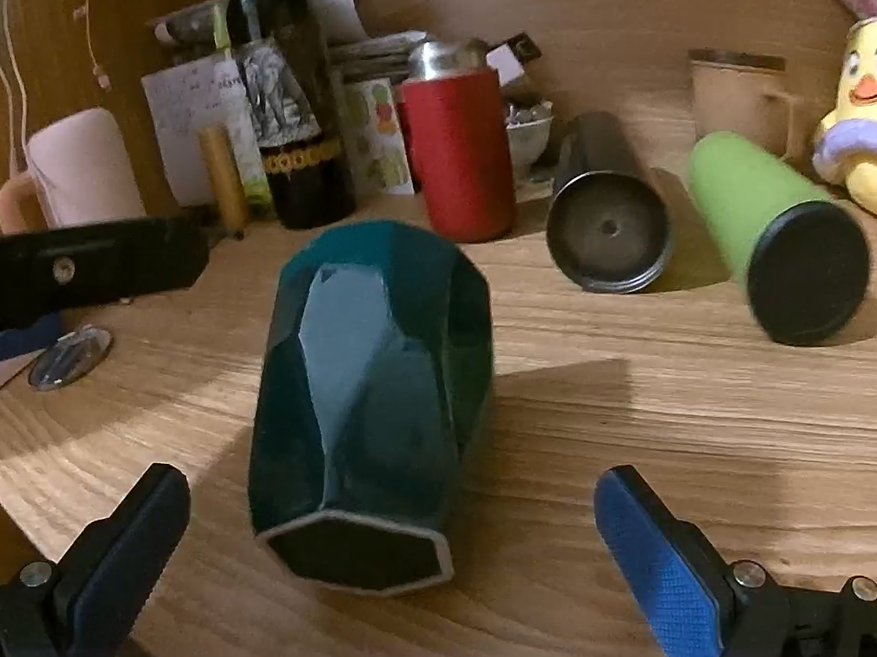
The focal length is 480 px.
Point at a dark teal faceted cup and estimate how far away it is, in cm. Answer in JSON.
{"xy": [376, 396], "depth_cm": 10.4}
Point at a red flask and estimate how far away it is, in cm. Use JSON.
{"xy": [462, 160], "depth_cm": 27.6}
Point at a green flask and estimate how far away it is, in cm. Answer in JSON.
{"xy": [784, 239], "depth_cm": 13.9}
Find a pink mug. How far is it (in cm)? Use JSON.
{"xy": [85, 176], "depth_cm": 29.7}
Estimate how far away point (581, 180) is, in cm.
20.2
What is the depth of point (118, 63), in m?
0.375
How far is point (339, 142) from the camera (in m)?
0.380
